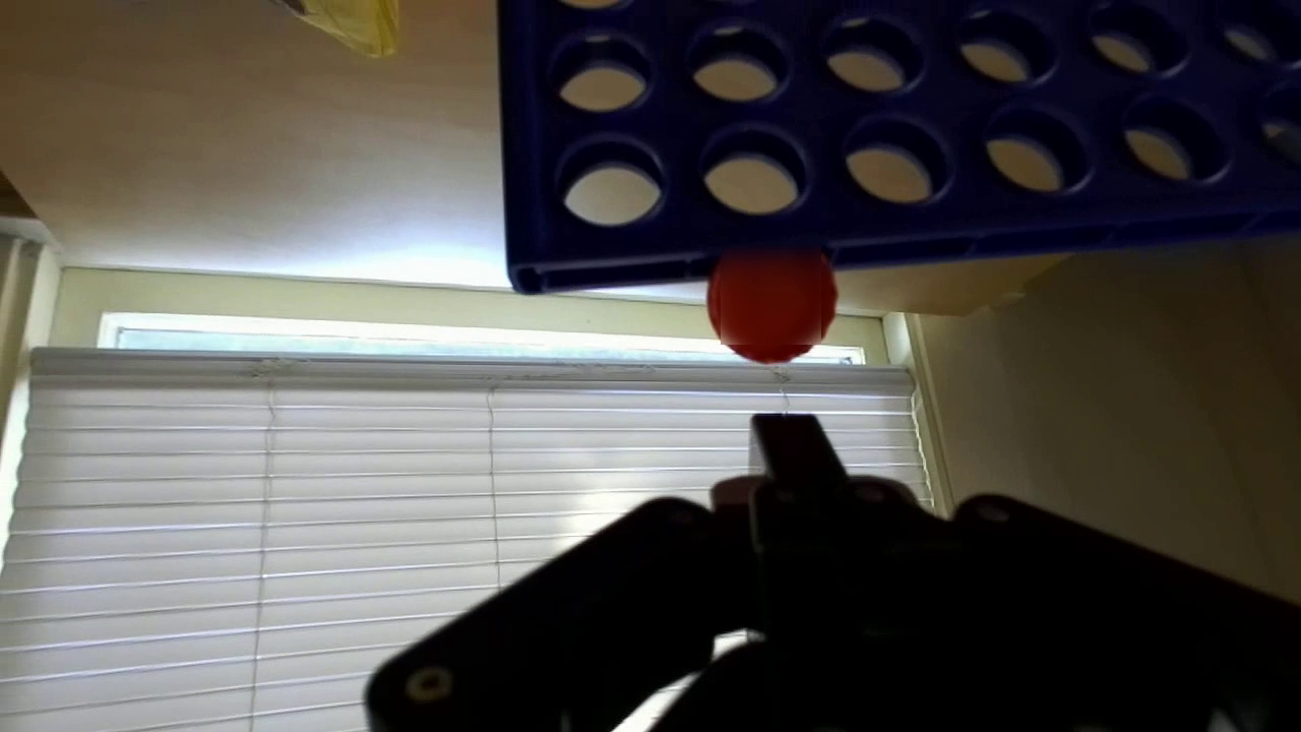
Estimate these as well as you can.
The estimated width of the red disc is 1.2 inches.
